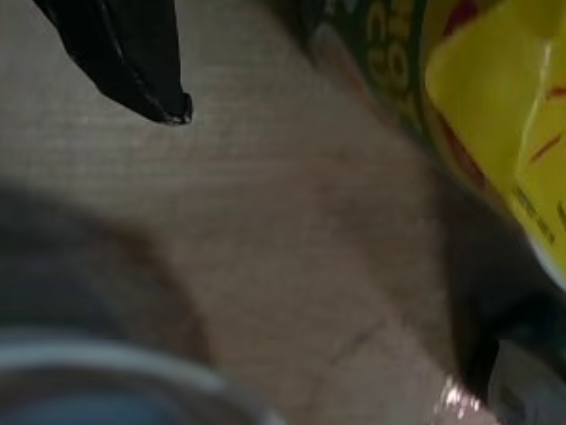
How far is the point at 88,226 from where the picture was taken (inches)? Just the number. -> 7.7
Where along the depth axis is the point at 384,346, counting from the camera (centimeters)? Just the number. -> 25.8
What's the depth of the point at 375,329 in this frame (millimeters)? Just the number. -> 252
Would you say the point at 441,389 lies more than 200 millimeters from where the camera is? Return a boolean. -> True
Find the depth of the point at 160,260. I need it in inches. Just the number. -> 8.2
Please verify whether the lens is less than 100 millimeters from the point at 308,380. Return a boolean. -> False
